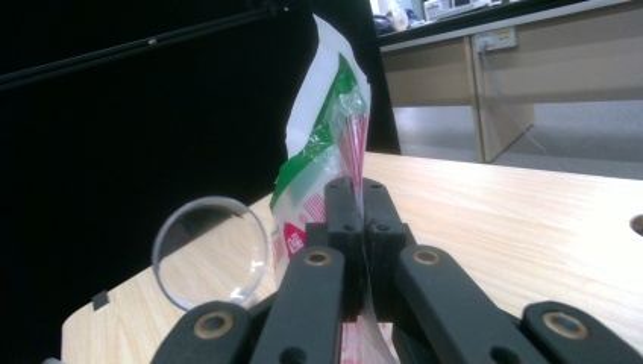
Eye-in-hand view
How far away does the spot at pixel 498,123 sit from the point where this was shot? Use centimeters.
around 169.3 centimetres
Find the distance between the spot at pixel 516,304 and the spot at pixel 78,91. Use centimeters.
around 105.4 centimetres
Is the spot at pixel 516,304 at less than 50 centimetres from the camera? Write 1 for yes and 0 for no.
1
